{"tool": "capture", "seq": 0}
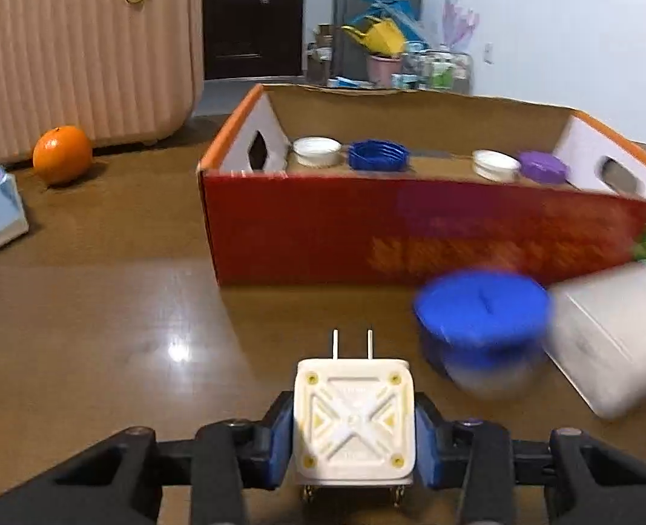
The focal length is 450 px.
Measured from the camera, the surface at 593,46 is 990 millimetres away.
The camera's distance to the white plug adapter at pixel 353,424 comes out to 124 millimetres.
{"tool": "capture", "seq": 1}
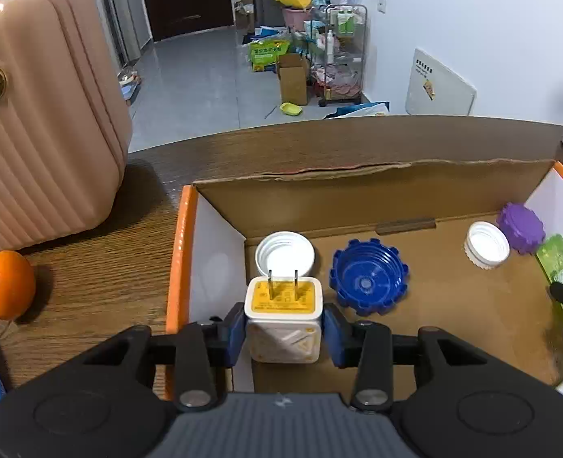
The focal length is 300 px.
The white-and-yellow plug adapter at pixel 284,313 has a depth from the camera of 131 millimetres.
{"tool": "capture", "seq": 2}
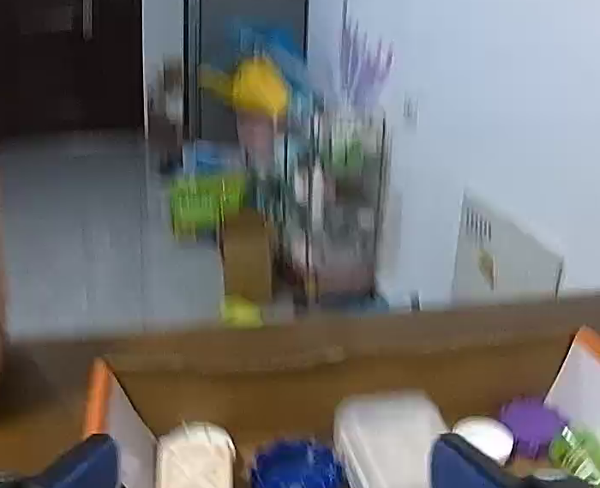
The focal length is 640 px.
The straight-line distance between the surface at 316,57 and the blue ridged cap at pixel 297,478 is 2601 millimetres.
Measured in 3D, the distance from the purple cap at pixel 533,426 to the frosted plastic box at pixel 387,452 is 123 millimetres.
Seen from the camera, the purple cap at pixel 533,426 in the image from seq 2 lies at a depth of 406 millimetres.
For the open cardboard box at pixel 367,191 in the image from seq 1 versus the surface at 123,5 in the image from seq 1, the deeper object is the surface at 123,5 in the image from seq 1.
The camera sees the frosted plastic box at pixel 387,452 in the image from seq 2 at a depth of 350 millimetres.
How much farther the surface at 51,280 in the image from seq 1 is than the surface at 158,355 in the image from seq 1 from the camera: 140 millimetres.
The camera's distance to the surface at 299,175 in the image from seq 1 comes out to 194 millimetres.
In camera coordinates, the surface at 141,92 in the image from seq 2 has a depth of 4529 millimetres.
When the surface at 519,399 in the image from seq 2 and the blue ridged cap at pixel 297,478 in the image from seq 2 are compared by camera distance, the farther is the surface at 519,399 in the image from seq 2.
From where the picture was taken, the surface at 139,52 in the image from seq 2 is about 4418 millimetres away.
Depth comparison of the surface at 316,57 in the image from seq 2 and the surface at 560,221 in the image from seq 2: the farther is the surface at 316,57 in the image from seq 2.
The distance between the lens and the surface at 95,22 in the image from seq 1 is 192 millimetres.
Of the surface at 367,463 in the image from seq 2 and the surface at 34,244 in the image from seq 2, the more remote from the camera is the surface at 34,244 in the image from seq 2.
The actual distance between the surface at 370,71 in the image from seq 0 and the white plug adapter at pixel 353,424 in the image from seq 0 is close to 2913 millimetres.
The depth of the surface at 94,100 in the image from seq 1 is 200 millimetres.
